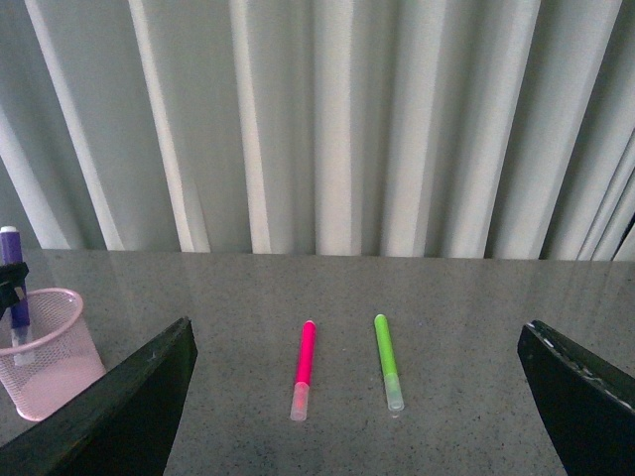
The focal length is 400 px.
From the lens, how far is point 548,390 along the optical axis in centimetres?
8.7

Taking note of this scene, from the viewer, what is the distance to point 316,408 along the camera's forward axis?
39.4 centimetres

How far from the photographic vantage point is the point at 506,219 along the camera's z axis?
630mm

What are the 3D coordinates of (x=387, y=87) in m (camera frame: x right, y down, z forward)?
(0.100, -0.223, 0.565)

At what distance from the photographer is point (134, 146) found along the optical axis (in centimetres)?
61.1

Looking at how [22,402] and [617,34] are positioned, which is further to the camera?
[617,34]

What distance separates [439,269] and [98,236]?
0.595 m

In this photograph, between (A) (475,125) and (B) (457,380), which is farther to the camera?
(A) (475,125)

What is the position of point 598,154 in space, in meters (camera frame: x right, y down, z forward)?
(0.394, -0.125, 0.549)

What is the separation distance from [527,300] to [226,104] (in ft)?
1.686

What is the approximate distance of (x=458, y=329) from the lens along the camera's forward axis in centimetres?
49.4

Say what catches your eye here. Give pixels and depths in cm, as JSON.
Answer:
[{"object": "pale pleated curtain", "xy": [347, 130], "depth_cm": 55.5}]

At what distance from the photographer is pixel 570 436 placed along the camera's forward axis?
81 mm

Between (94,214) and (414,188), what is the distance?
542mm

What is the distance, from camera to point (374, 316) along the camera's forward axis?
1.701 ft

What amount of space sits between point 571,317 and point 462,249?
0.187m

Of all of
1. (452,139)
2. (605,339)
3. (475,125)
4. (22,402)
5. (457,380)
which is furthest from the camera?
(452,139)

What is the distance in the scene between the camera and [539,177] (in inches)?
22.53
